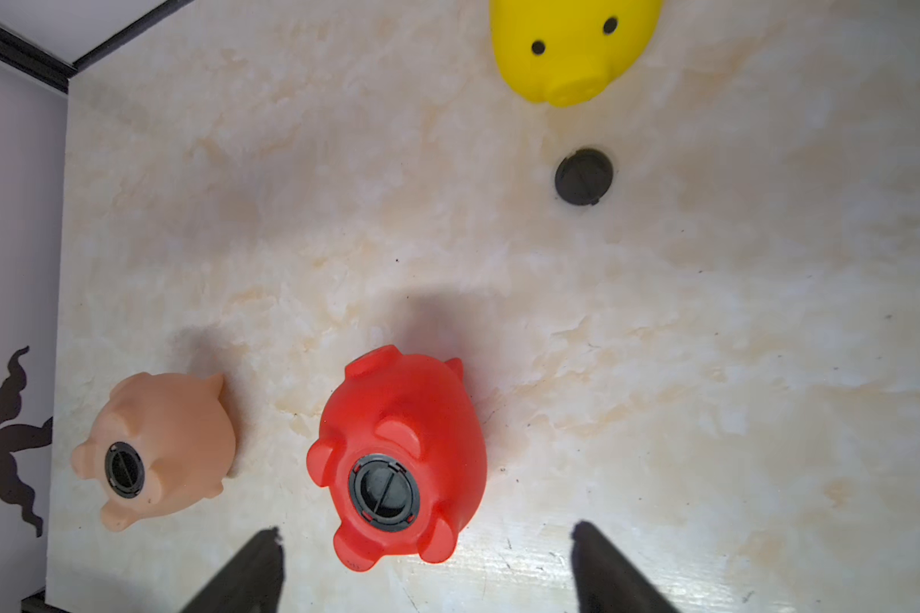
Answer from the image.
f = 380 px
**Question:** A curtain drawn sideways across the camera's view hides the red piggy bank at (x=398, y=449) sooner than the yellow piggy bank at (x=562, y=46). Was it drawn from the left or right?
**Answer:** left

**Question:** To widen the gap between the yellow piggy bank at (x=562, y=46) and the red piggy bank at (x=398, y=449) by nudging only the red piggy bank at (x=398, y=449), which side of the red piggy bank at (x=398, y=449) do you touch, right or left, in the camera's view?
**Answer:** right

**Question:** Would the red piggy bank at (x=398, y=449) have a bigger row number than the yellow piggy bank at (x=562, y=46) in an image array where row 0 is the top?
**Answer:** yes

